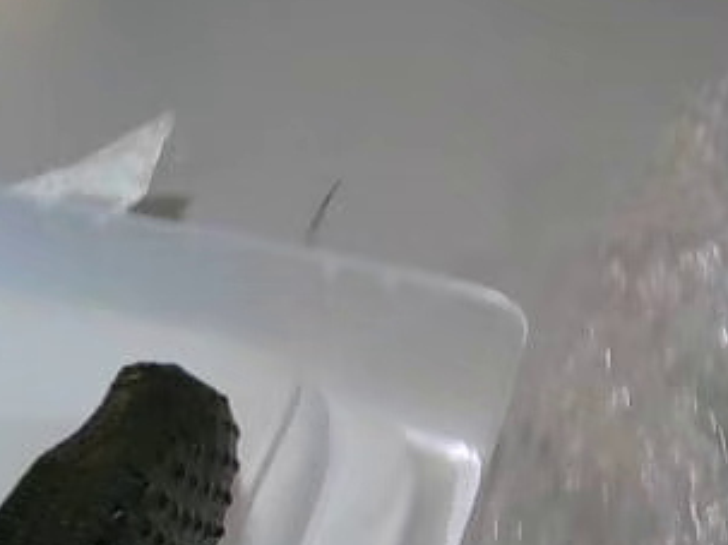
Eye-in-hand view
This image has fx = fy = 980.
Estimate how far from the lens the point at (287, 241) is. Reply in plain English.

The picture puts the point at (287, 241) at a depth of 8.1in.

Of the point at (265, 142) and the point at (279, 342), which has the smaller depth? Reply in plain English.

The point at (265, 142) and the point at (279, 342) differ in depth, and the closer of them is the point at (279, 342).

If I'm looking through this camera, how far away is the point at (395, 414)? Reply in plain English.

In this image, the depth of the point at (395, 414) is roughly 5.0in.

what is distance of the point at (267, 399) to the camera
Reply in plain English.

The camera sees the point at (267, 399) at a depth of 5.0in.

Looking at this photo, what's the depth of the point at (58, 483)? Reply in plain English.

The range from the camera to the point at (58, 483) is 2.9in.

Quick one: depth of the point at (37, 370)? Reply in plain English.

The point at (37, 370) sits 5.3in from the camera.

